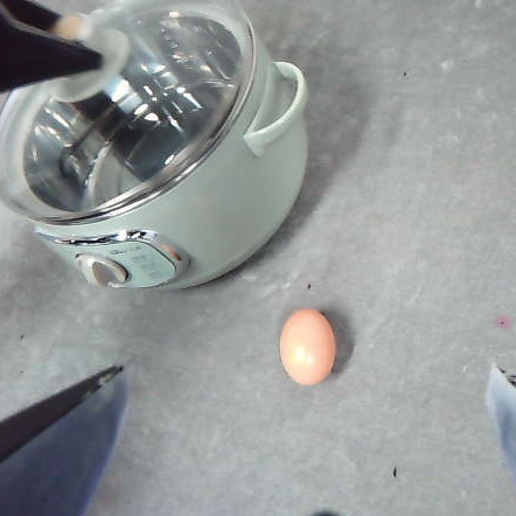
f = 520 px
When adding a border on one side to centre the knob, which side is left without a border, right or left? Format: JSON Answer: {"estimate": "right"}
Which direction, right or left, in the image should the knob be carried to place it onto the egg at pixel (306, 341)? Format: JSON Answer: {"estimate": "right"}
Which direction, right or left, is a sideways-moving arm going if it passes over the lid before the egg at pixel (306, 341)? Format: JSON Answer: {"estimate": "right"}
